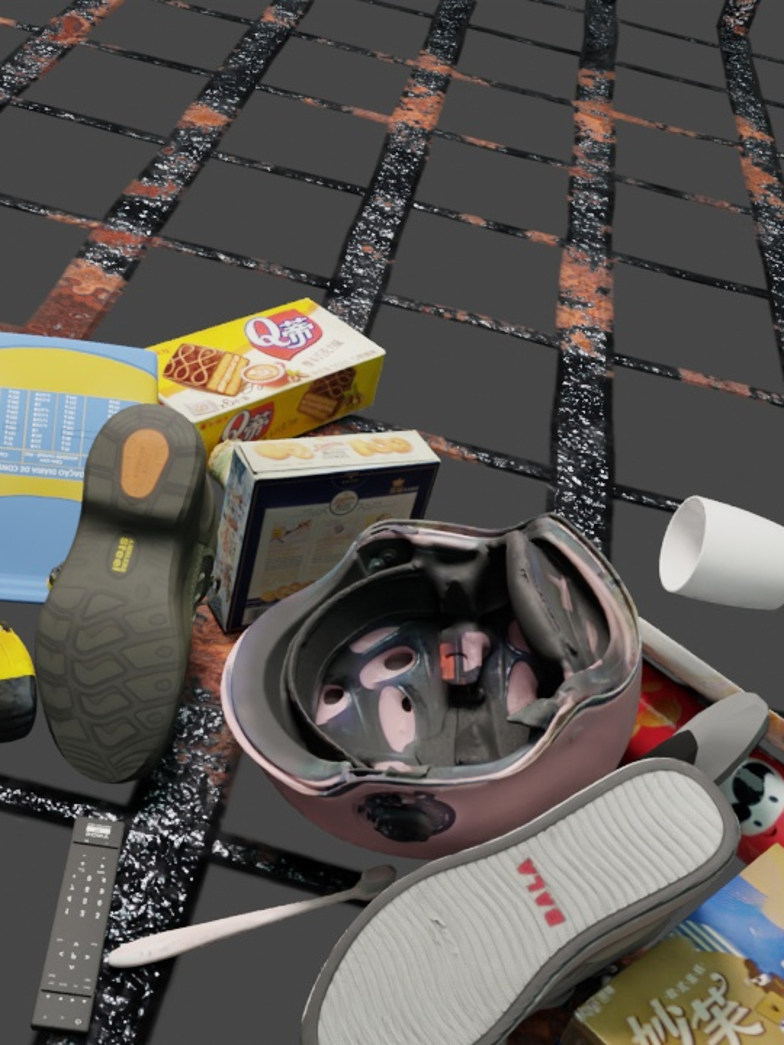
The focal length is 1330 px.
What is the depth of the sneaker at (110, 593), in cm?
88.0
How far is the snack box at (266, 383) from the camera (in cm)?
117.1
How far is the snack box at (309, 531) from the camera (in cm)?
95.8
